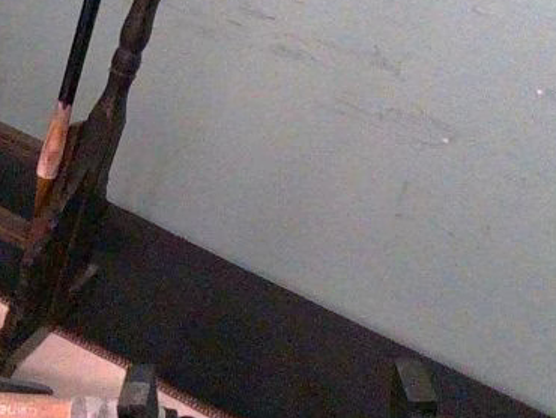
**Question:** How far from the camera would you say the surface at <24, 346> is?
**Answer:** 29.3 centimeters or so.

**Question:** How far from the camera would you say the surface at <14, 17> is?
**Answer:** 43.7 centimeters or so.

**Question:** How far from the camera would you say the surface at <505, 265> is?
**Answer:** 42.2 centimeters or so.

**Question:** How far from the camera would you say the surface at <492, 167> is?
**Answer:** 40.0 centimeters or so.

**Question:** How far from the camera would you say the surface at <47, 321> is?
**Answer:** 30.8 centimeters or so.

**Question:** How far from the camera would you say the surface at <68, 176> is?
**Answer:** 27.3 centimeters or so.

